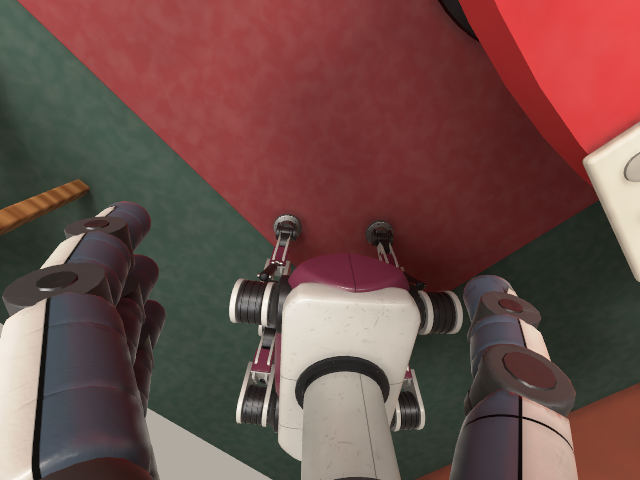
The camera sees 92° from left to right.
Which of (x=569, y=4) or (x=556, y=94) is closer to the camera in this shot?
(x=569, y=4)

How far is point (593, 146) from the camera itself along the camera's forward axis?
0.220m

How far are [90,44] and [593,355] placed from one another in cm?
220.9

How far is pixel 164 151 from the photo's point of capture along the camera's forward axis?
964mm

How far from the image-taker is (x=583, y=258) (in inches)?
45.85

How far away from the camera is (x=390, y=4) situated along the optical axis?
0.794 metres

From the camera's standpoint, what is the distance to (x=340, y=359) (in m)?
0.595

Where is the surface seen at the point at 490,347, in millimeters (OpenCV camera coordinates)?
(50, 31, 90)

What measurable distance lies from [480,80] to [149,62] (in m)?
0.926

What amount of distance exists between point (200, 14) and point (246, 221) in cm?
59.2

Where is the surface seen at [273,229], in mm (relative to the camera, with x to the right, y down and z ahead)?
(-160, -36, 1059)

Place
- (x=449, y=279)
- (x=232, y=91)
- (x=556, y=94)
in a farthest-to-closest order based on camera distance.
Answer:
(x=449, y=279) → (x=232, y=91) → (x=556, y=94)

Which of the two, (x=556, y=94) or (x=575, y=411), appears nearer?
(x=556, y=94)

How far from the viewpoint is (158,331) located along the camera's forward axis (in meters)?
0.130

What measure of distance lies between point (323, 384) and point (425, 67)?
0.855 metres

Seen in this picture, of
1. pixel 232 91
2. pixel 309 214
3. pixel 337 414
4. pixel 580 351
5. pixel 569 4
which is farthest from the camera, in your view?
pixel 580 351

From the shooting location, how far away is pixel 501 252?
1.130 metres

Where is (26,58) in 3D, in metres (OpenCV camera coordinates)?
(-0.809, -0.500, 0.847)

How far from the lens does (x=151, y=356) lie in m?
0.121

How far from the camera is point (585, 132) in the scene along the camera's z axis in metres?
0.216

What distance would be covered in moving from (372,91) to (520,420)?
0.946 m

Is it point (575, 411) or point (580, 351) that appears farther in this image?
point (575, 411)

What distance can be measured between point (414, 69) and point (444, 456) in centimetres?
196.4
